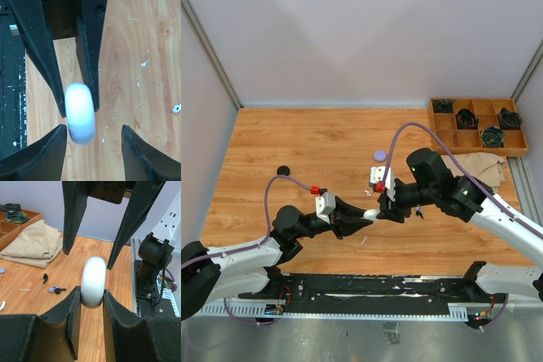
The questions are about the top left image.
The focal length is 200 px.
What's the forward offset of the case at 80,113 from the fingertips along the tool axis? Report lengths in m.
0.009 metres.

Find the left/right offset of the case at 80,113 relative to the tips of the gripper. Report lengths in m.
Left 0.010 metres.

